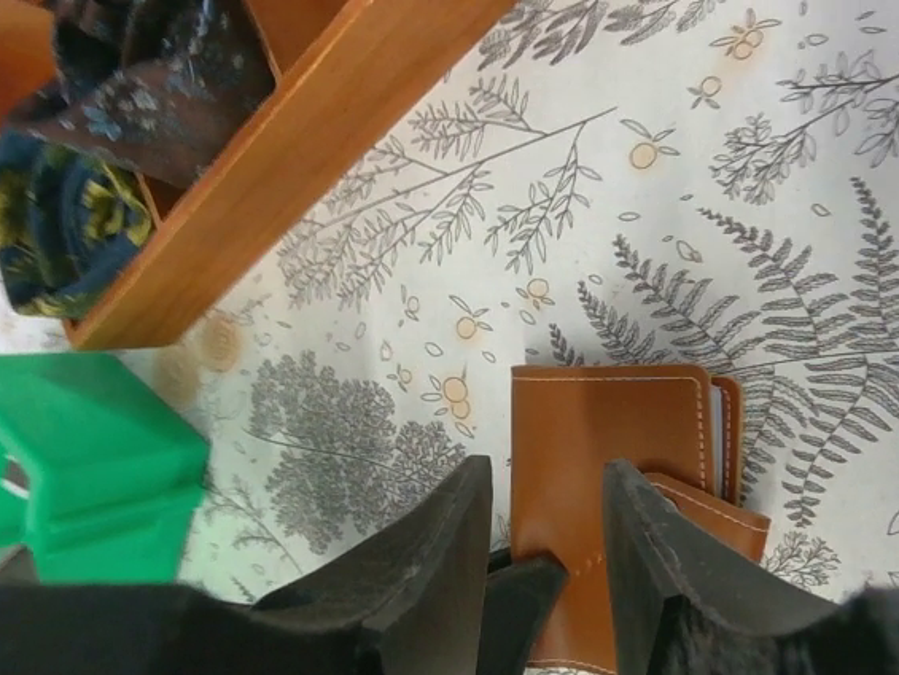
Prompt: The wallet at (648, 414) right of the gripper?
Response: yes

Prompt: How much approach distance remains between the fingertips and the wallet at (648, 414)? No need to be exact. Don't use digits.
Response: four centimetres

